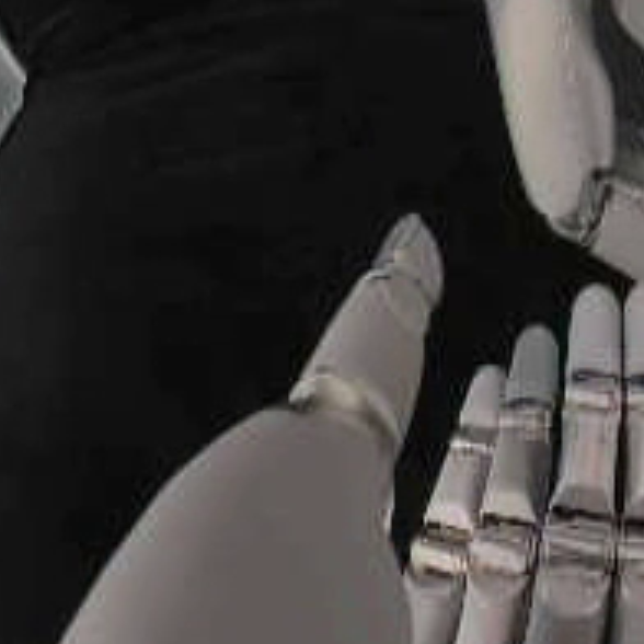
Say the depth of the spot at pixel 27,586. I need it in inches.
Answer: 24.8 inches
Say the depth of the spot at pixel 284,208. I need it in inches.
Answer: 33.1 inches
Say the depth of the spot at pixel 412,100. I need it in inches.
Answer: 35.5 inches
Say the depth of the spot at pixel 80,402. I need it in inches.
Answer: 30.4 inches
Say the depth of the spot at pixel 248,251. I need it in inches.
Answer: 32.0 inches
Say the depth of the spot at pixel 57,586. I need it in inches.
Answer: 24.4 inches
